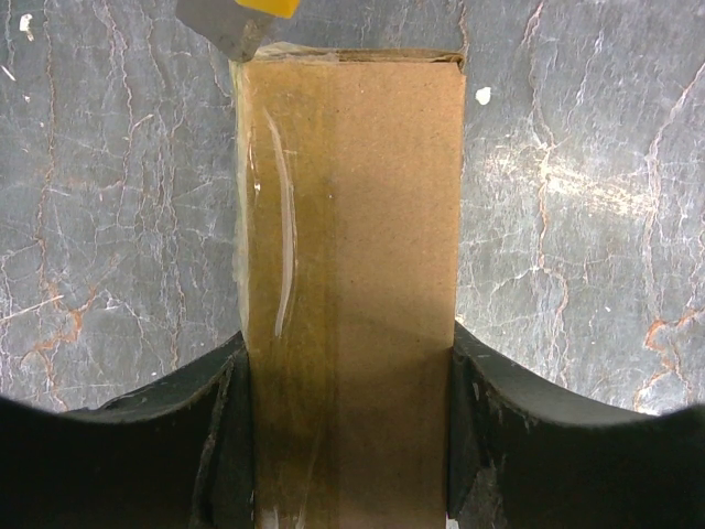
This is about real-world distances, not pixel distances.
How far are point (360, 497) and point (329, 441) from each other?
0.017m

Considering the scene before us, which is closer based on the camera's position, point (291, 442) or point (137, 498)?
point (137, 498)

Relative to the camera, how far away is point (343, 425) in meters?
0.106

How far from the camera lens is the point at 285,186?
9.9 centimetres

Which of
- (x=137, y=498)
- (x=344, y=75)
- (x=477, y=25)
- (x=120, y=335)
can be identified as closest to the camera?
(x=137, y=498)

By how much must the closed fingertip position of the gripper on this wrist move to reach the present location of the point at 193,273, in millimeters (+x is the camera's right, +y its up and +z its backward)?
(-75, 16, -51)

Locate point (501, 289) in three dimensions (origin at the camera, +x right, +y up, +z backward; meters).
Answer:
(0.064, -0.011, -0.195)

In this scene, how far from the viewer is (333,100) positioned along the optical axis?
0.317 ft

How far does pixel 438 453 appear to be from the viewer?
10.7 centimetres

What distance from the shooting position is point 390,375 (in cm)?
10.4

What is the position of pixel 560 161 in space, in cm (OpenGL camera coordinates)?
(8.7, 4.5, -18.6)

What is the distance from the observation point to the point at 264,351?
0.341 ft

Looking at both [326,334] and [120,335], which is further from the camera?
[120,335]

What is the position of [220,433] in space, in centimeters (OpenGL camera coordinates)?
(-2.7, -3.3, -8.4)

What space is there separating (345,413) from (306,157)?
62 mm

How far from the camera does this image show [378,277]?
10.1 cm

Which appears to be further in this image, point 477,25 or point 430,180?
point 477,25

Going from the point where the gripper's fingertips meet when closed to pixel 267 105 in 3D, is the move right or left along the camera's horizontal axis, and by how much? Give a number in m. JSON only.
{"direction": "left", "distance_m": 0.019}

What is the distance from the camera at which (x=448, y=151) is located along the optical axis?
3.85 inches

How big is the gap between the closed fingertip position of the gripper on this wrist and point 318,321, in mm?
48

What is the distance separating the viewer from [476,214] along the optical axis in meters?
0.191

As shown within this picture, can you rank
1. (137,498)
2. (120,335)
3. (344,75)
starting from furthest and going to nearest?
(120,335) → (344,75) → (137,498)

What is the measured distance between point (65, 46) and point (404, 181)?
0.604 feet

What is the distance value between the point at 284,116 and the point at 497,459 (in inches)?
3.25

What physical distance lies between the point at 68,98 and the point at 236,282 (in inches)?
4.38

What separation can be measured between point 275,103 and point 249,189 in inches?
0.80

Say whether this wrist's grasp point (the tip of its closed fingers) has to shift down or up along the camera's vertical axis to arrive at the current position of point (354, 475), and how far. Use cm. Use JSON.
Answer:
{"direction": "down", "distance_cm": 3.3}
